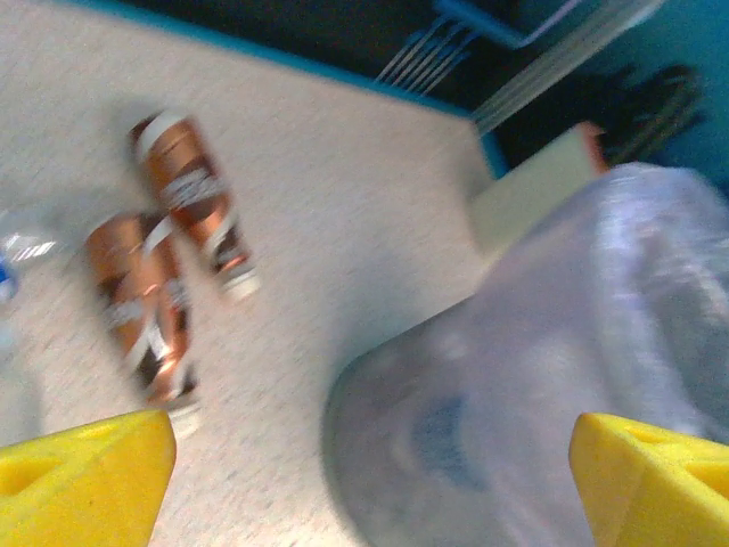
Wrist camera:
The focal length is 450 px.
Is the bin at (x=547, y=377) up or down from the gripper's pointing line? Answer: down
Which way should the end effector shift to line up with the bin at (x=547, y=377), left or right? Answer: right
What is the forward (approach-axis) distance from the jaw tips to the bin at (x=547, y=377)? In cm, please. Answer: 10.4 centimetres
